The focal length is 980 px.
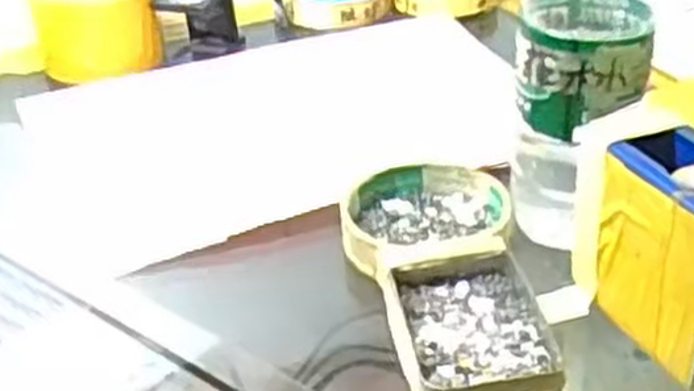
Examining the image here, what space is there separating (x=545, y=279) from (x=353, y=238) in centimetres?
9.5

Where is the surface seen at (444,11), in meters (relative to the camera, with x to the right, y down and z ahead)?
(0.073, -0.138, 0.741)

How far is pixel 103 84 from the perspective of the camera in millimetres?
665

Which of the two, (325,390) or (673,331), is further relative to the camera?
(325,390)

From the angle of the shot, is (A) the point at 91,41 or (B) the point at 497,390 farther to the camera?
(A) the point at 91,41

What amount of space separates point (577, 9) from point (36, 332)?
290 millimetres

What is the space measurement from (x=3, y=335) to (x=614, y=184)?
0.888 feet

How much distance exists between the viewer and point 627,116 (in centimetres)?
42.1

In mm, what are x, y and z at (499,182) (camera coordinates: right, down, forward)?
(77, -7, 494)

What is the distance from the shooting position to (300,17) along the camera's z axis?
0.744m

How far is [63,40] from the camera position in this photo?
2.215ft

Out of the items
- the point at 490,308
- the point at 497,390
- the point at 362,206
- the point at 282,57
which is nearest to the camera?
the point at 497,390

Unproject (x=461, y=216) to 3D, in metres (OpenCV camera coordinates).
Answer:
(0.059, 0.011, 0.503)

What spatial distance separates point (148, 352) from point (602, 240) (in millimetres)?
201

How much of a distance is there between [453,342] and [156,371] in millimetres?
125

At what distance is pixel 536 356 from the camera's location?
1.321 ft

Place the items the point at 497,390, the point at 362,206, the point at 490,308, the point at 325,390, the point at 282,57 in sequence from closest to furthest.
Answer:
the point at 497,390 < the point at 490,308 < the point at 362,206 < the point at 325,390 < the point at 282,57

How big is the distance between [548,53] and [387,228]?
0.405 ft

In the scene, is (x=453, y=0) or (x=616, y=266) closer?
(x=616, y=266)

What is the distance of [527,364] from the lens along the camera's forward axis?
1.304 feet

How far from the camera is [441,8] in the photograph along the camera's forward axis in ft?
2.443

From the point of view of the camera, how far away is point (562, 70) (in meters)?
0.425

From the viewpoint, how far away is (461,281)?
0.451 metres
